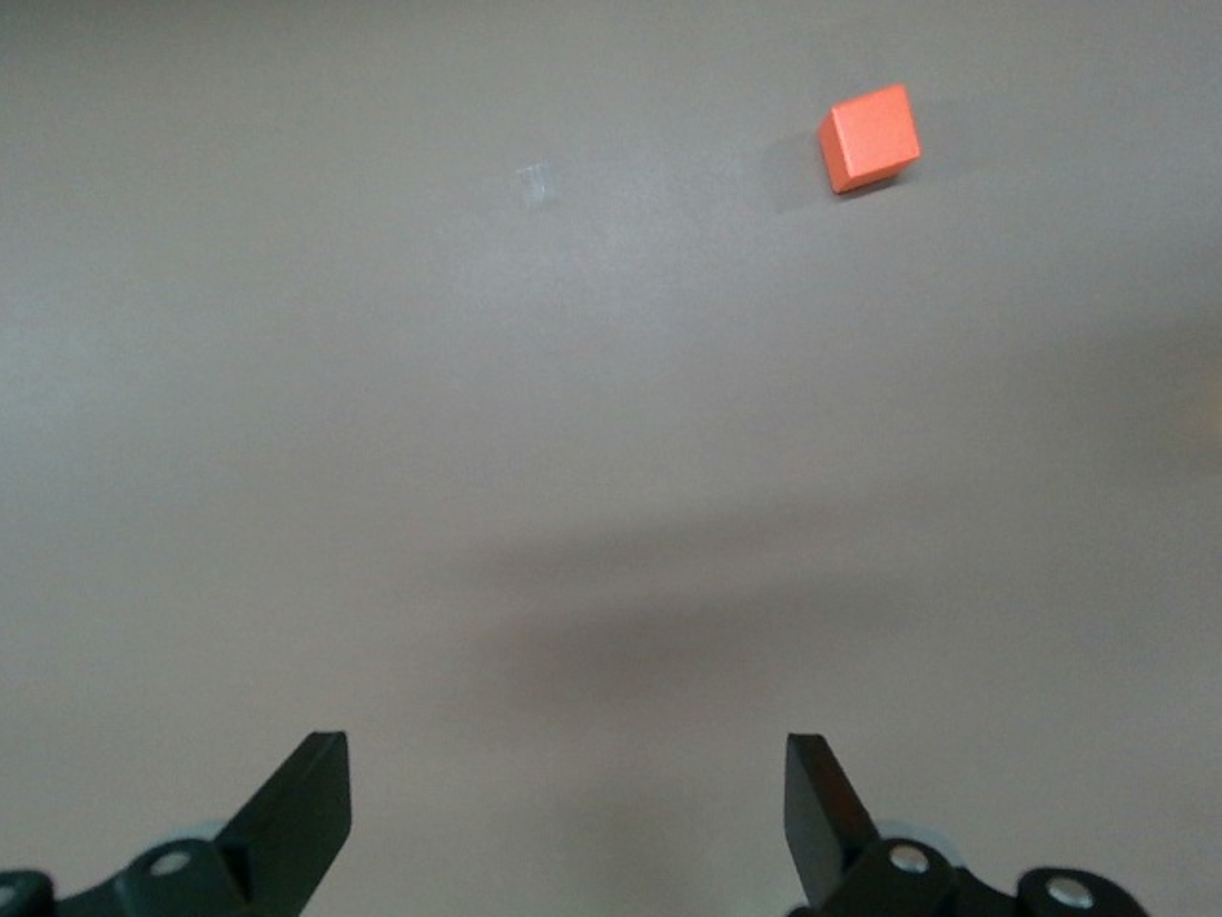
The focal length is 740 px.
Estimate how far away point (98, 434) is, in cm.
60.3
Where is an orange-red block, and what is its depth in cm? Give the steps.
Pixel: (867, 132)
Edge pixels: (856, 99), (882, 179)
Apparent span = √((882 - 856)² + (179 - 99)²) = 84 px
Real span ≈ 5.6 cm
Depth = focal length · real span / apparent span = 740 · 5.6 / 84 = 49.3 cm
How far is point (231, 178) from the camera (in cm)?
57.0
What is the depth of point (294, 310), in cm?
58.0
